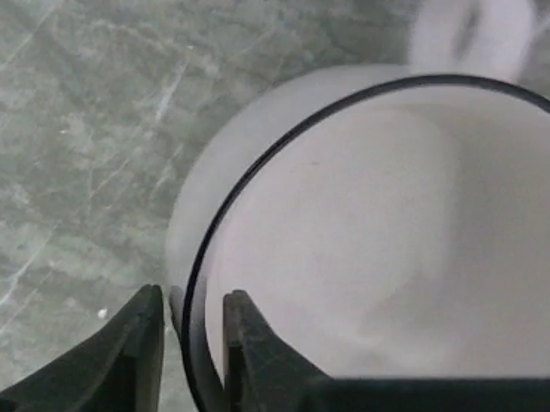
jaw tip to the handle distance: 10.3 cm
